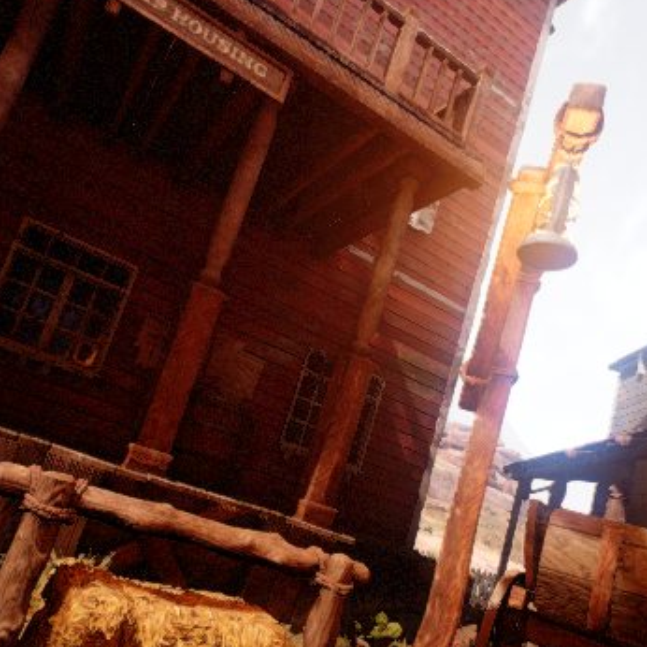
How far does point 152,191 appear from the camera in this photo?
311 inches

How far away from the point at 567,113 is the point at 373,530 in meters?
7.38

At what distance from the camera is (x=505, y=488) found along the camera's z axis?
56.1 m

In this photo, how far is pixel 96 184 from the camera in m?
7.57

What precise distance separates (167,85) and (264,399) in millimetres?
4025

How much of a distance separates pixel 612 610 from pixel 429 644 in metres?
1.02

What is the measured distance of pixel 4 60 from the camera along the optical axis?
15.3ft

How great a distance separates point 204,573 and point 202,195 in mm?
5114

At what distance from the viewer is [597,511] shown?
1465 centimetres

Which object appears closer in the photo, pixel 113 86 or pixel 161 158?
pixel 113 86

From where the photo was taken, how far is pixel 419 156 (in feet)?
19.8

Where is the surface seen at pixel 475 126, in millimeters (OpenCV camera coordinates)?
(1523, -1949, 6415)

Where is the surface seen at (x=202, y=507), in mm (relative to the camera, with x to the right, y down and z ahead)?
(-1049, 1604, 4968)

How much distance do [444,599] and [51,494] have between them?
86.9 inches

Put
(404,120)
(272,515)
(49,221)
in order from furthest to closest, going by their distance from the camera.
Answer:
(49,221)
(404,120)
(272,515)

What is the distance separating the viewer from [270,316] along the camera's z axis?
27.8ft

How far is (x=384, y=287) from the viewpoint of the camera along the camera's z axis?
20.0 feet

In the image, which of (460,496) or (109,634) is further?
(460,496)

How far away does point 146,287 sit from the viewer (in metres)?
7.67

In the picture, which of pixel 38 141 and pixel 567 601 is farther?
pixel 38 141

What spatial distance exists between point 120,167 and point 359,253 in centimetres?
363

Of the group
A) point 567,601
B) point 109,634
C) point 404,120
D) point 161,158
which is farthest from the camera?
point 161,158

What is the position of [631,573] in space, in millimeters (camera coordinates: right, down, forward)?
(1675, 1378, 3213)
